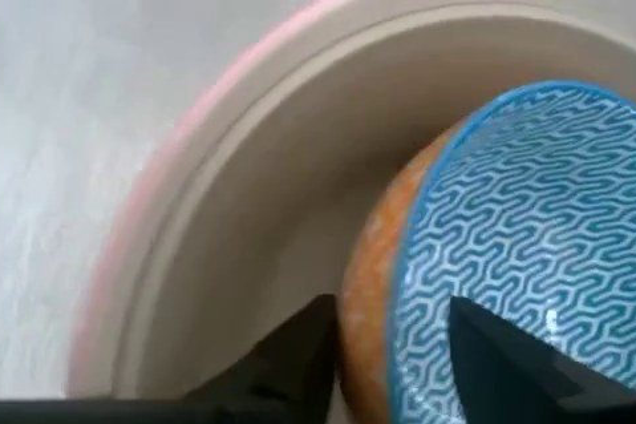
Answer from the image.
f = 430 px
**Question:** From the jaws, how far left or right is the blue-patterned bowl at (556, 266)?
**Answer:** 2 inches right

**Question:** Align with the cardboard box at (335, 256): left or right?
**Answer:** Not in the image

